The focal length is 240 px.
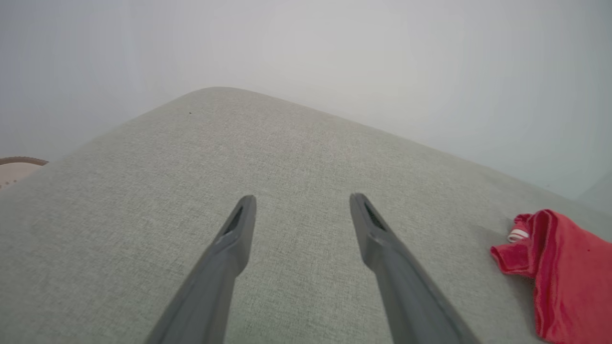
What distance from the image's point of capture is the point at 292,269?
0.617 feet

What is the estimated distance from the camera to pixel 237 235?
0.246ft

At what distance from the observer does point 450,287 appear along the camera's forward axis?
19.7 cm

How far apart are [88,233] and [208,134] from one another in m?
0.172

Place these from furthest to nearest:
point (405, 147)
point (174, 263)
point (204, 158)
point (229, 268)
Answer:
point (405, 147)
point (204, 158)
point (174, 263)
point (229, 268)

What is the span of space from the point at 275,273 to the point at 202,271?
5.28 inches

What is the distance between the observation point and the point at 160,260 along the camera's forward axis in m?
0.173

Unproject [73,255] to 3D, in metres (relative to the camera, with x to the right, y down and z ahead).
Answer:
(-0.167, 0.067, 0.160)

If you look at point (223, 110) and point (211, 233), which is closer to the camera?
point (211, 233)

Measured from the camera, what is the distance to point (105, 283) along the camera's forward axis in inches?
6.06

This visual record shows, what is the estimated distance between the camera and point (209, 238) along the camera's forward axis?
0.194 m

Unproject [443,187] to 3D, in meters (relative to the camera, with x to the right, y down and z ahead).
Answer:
(0.181, 0.031, 0.302)

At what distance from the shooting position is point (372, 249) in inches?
2.96

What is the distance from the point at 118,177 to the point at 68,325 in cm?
13.2

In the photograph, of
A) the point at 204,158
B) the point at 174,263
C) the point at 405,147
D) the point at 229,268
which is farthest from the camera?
the point at 405,147

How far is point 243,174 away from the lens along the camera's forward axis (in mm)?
260

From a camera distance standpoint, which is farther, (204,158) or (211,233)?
(204,158)

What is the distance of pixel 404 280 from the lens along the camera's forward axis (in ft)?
0.200

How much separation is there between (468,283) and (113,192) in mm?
331

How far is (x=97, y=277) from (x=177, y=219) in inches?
2.53

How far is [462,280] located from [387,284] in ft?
0.638

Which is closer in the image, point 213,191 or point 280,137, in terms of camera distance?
point 213,191

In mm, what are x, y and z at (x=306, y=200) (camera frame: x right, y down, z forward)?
(2, 39, 246)
